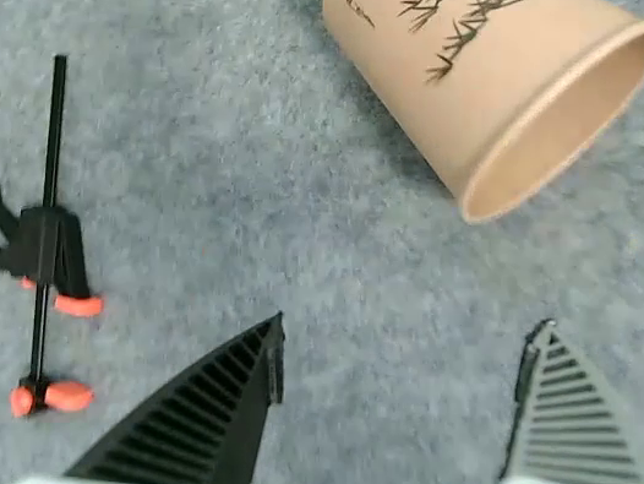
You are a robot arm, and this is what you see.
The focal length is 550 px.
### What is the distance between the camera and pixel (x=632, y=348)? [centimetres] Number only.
18.8

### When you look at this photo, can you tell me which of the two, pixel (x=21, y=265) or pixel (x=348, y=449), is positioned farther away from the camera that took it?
pixel (x=21, y=265)

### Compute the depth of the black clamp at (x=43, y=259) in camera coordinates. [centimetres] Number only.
28.4

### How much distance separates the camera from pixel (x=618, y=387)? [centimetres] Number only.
19.1

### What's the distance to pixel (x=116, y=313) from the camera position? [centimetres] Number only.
27.8

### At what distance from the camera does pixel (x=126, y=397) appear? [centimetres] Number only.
27.7

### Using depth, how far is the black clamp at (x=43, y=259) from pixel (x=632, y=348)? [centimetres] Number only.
26.7

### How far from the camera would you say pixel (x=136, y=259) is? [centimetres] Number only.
27.2

